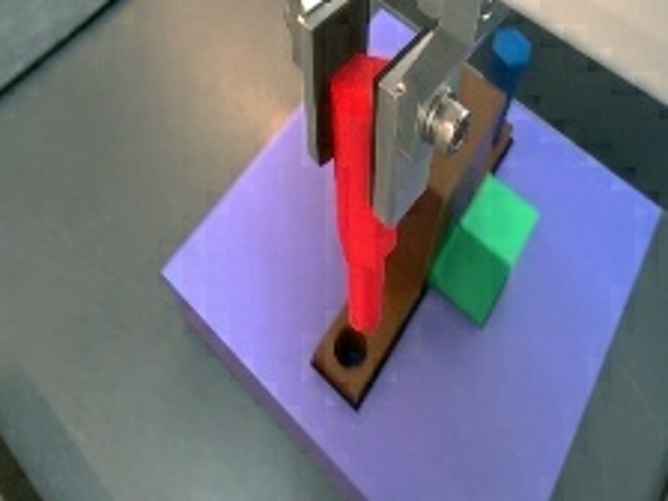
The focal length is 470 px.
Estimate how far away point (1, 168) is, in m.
0.367
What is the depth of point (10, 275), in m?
0.334
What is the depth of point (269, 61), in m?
0.416
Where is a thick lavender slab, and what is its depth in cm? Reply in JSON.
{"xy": [457, 448], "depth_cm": 24.6}
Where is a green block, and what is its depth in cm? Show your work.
Location: (478, 257)
Opposite edges: (452, 233), (513, 264)
Apparent size = √((513 − 452)² + (264 − 233)²) = 68 px
True size ≈ 3.2 cm
Distance from the camera = focal length × true size / apparent size = 470 × 3.2 / 68 = 22.1 cm
